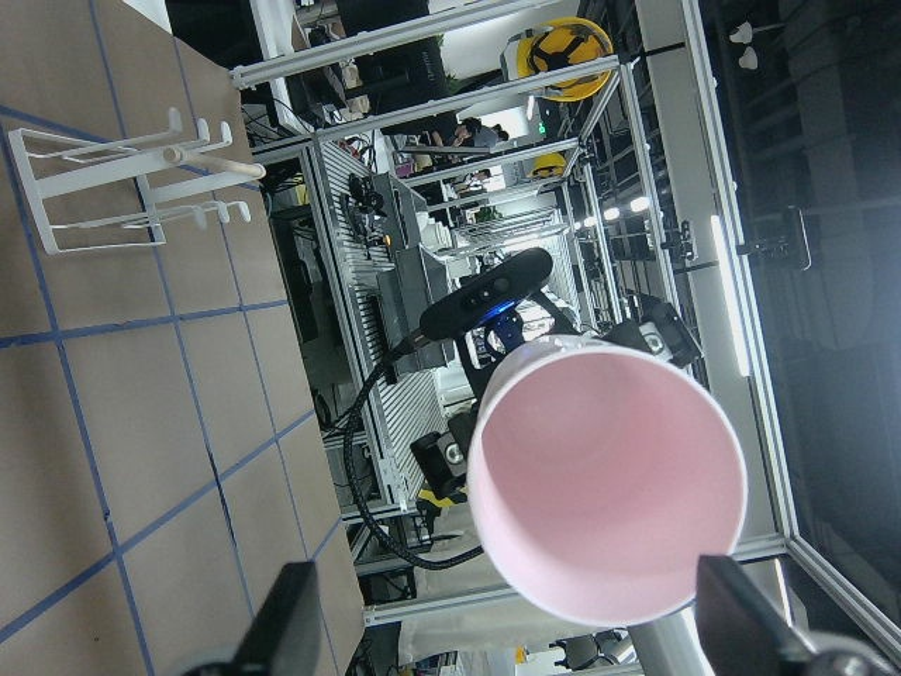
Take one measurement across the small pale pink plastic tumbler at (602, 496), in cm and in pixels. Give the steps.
Actual span ≈ 10.7 cm
Edge pixels: (570, 618), (641, 353)
Apparent span = √((641 − 570)² + (618 − 353)²) = 274 px
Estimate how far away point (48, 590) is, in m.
0.600
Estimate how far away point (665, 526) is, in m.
0.267
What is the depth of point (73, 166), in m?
0.767
